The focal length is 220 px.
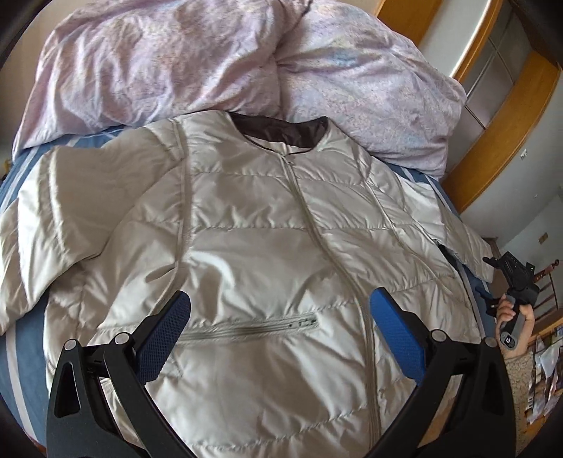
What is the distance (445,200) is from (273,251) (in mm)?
614

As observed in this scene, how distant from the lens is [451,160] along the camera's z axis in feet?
3.81

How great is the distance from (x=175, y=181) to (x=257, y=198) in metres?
0.10

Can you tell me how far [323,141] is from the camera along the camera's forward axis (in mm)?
376

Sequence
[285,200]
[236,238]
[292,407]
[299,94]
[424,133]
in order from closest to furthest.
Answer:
[292,407] → [236,238] → [285,200] → [299,94] → [424,133]

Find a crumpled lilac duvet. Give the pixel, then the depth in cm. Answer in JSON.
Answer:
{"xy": [212, 60], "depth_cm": 26.2}

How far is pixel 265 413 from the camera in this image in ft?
0.37

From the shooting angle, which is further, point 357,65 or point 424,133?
point 424,133

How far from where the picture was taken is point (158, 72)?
0.778ft

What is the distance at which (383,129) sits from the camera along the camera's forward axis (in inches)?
15.99

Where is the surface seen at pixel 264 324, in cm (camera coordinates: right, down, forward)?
(-1.3, 7.5, 15.9)

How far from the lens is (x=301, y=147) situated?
36.5 cm

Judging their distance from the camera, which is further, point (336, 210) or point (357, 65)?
point (357, 65)

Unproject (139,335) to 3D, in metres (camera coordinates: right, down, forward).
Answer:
(-0.056, 0.042, 0.065)

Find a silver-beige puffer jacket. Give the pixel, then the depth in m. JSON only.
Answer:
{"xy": [267, 247], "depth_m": 0.199}

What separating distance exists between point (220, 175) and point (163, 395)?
243mm

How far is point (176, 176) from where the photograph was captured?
0.24m

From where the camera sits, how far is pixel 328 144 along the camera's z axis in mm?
378

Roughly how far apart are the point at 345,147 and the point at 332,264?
26.5 cm
